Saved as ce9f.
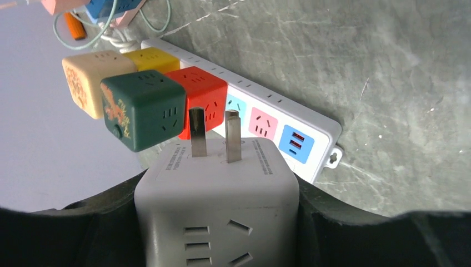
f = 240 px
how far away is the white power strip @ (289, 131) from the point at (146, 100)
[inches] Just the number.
5.4
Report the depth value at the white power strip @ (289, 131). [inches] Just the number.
9.6
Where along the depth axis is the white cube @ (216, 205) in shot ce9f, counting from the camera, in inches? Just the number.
3.1
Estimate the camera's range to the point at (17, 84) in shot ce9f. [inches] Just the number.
18.6
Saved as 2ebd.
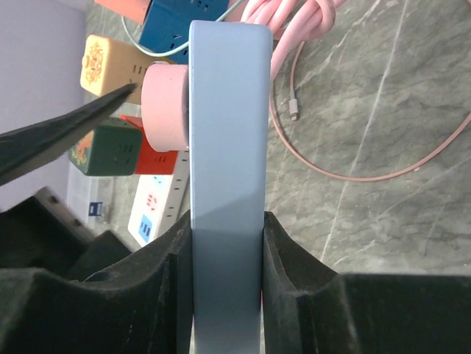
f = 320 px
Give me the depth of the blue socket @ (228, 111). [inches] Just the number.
4.2
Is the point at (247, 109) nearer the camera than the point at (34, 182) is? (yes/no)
Yes
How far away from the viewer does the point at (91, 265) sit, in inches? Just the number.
7.3
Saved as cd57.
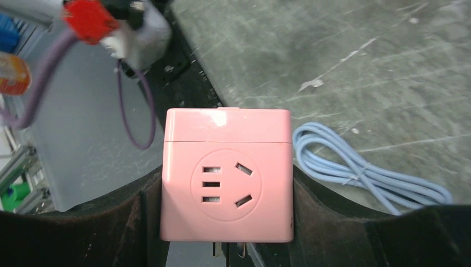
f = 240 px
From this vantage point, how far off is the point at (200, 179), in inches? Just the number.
4.2
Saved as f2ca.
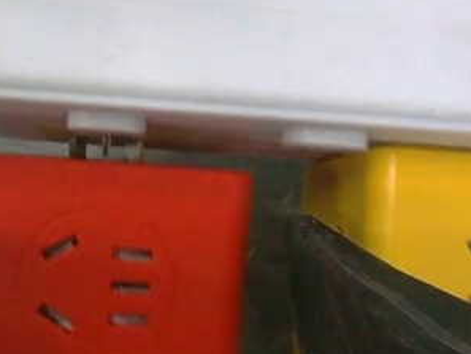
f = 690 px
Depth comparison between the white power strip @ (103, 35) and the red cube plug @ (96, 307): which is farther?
red cube plug
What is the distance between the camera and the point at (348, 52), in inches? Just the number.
4.7
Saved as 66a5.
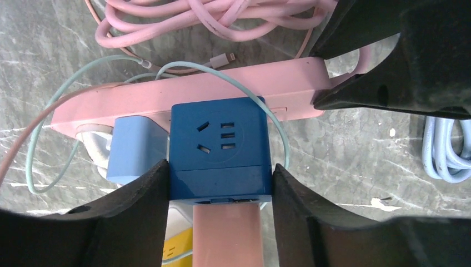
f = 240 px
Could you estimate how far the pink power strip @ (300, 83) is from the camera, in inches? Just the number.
5.8
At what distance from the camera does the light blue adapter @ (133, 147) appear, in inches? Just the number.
5.8
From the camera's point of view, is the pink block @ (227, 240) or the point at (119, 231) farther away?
pink block @ (227, 240)
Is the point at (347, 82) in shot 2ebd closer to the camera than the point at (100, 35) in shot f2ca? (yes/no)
No
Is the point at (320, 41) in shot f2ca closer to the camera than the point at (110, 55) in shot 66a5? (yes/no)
Yes
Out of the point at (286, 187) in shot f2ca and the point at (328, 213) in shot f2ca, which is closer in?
point at (328, 213) in shot f2ca
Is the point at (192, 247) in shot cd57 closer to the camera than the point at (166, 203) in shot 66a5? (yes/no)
No
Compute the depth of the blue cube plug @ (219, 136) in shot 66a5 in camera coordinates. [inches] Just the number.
5.3
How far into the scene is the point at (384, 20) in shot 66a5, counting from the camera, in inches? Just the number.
4.7
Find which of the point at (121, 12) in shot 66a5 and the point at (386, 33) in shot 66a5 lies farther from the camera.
point at (121, 12) in shot 66a5
